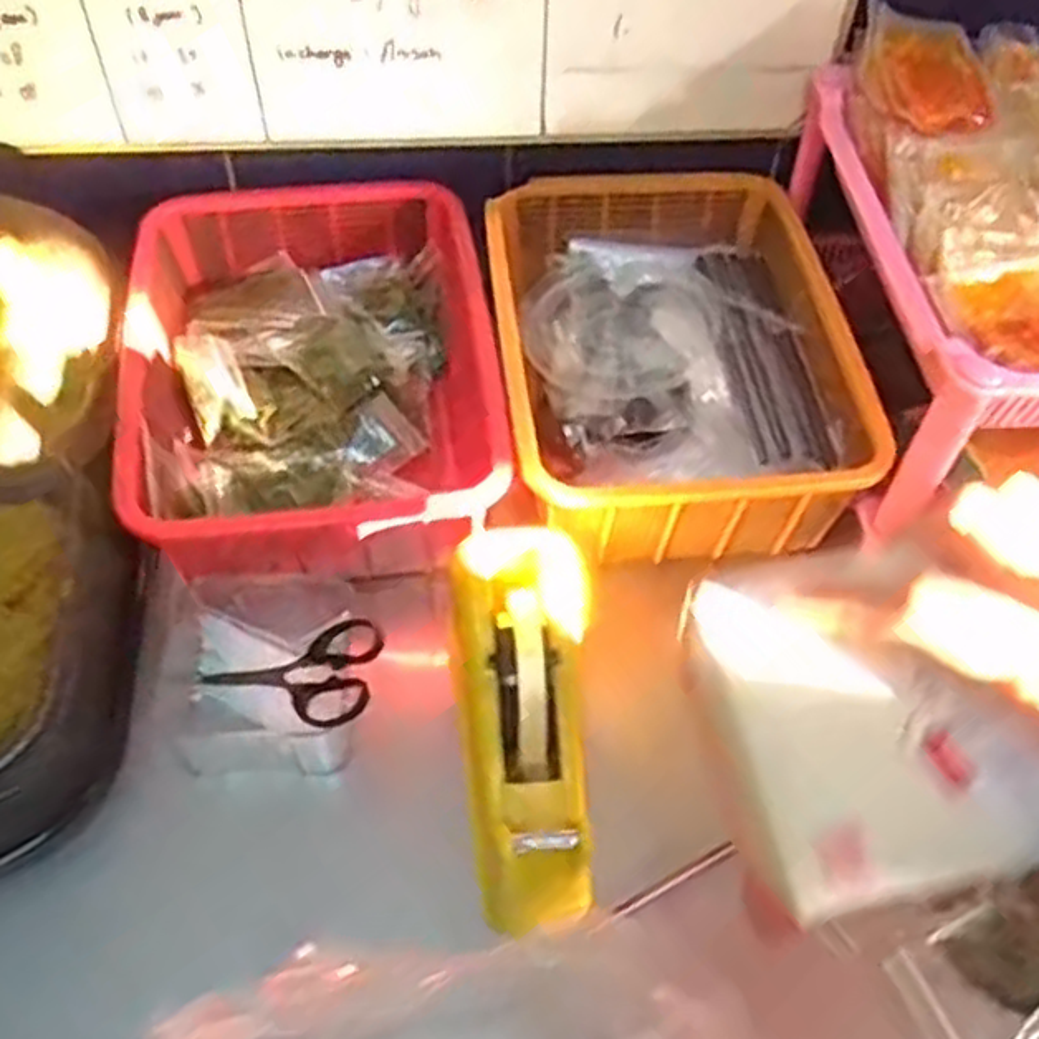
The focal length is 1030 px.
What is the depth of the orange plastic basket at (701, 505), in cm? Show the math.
Edge pixels: (501, 367), (869, 369)
True span across the view ≈ 25.4 cm
Span in the image = √((869 - 501)² + (369 - 367)²) = 368 px
Depth = focal length · true span / span in the image = 1030 · 25.4 / 368 = 71.1 cm
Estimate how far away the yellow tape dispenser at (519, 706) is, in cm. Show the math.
Edge pixels: (522, 526), (519, 937)
True span across the view ≈ 21.1 cm
Span in the image = √((522 - 519)² + (937 - 526)²) = 411 px
Depth = focal length · true span / span in the image = 1030 · 21.1 / 411 = 52.9 cm
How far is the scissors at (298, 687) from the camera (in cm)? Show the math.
Edge pixels: (197, 686), (372, 621)
True span across the view ≈ 10.5 cm
Span in the image = √((372 - 197)² + (686 - 621)²) = 187 px
Depth = focal length · true span / span in the image = 1030 · 10.5 / 187 = 57.8 cm
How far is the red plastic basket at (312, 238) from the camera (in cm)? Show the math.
Edge pixels: (113, 498), (535, 498)
True span across the view ≈ 28.6 cm
Span in the image = 535 - 113 = 422 px
Depth = focal length · true span / span in the image = 1030 · 28.6 / 422 = 69.8 cm
